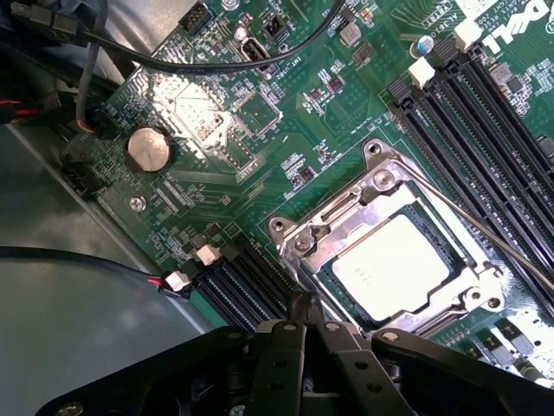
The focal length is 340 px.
**Question:** Guess how far the green motherboard located at (x=217, y=113) is from the lens. A rough figure will do.
**Answer:** It's about 155 mm away.

**Question:** Where along the depth axis is the cpu located at (x=401, y=267), counting from the camera? A rough figure will do.
**Answer:** Depth: 155 mm.

**Question:** Tell me the distance from the camera to the coin battery located at (x=148, y=146). A rough figure will do.
**Answer:** It's about 156 mm away.

